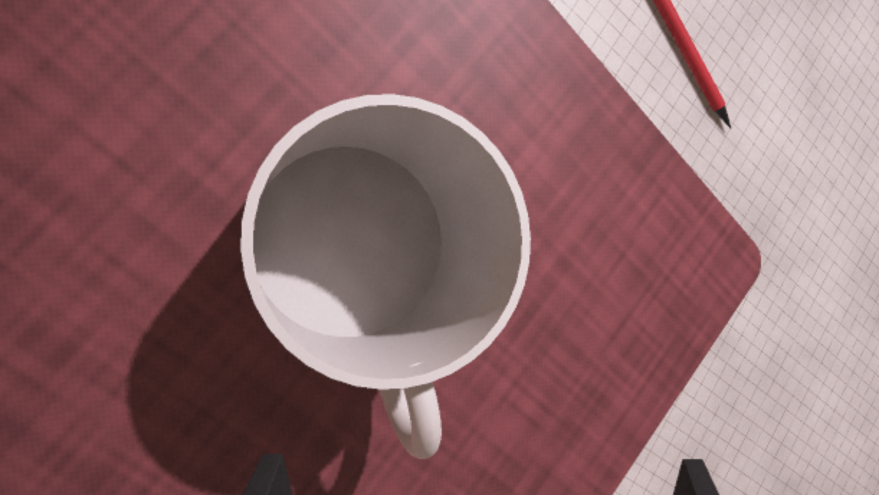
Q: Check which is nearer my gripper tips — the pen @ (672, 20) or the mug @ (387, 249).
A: The mug.
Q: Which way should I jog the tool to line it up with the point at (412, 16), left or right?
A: Should be left.
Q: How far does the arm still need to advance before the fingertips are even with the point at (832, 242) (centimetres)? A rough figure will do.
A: It's 24 cm.
